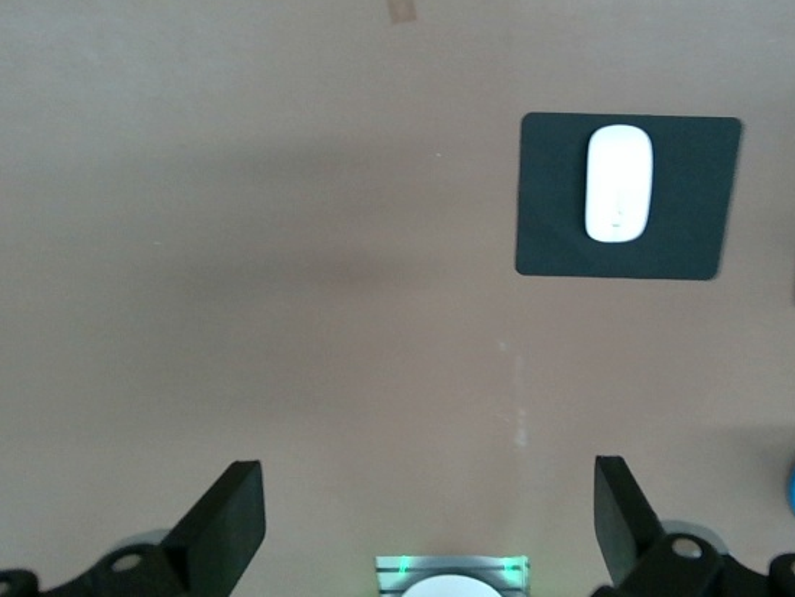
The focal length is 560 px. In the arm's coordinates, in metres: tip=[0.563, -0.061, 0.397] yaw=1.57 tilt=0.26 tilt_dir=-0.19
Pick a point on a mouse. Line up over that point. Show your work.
Mouse: pixel (617, 192)
Where the gripper would land: (476, 177)
Gap right in the picture: about 0.135 m
Gap up in the picture: about -0.015 m
Picture right, in the arm's axes = (cos(yaw), sin(yaw)) = (cos(1.57), sin(1.57)) = (0.001, 1.000)
Picture up, in the arm's axes = (-sin(yaw), cos(yaw)) = (-1.000, 0.001)
Move = gap right * picture right + gap up * picture up = 0.135 * (0.001, 1.000) + (-0.015) * (-1.000, 0.001) = (0.015, 0.135) m
Goal = tip + move = (0.563, -0.061) + (0.015, 0.135) = (0.578, 0.074) m
Distance to move = sqrt(0.015^2 + 0.135^2) = 0.136 m
Lined up already (within 0.02 m)? 0.136 >= 0.02, so no
